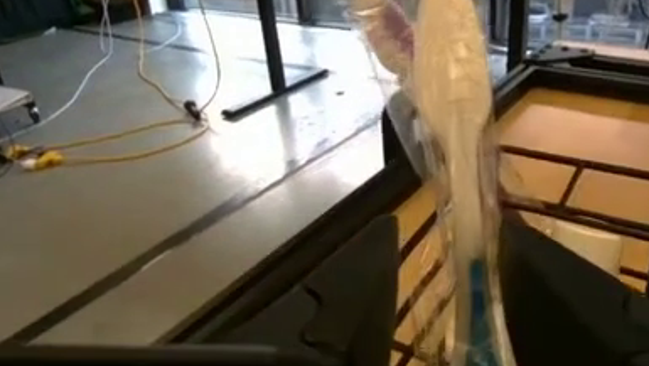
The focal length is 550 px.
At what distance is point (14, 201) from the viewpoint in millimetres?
2288

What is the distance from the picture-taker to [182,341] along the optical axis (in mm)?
265

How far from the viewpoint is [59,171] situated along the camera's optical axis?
2469mm

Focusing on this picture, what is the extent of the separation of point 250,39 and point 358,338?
157.34 inches

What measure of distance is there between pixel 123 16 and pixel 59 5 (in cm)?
56.2

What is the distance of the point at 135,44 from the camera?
13.459ft

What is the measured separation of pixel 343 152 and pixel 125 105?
138.3cm

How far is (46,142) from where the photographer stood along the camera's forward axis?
2.74 metres

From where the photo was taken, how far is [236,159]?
2374mm

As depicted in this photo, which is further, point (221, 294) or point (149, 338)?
point (149, 338)

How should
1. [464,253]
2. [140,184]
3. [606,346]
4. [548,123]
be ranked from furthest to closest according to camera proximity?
[140,184], [548,123], [464,253], [606,346]

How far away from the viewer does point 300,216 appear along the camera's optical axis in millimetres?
1935

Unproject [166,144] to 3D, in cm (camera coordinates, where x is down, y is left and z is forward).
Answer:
(-18.1, 70.7, 258.2)

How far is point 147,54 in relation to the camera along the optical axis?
386.4 centimetres

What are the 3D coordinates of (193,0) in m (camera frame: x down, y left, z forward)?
(-1.504, 1.069, 4.571)

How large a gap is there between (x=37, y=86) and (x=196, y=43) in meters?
1.04

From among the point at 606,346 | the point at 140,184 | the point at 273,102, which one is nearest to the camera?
the point at 606,346

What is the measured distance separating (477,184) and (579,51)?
1.773 feet

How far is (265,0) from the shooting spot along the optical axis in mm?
2694

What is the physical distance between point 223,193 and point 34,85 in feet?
6.74

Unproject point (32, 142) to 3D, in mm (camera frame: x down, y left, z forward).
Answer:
(-198, 1362, 2755)

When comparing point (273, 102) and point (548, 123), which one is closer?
point (548, 123)

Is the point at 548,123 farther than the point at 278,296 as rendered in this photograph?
Yes
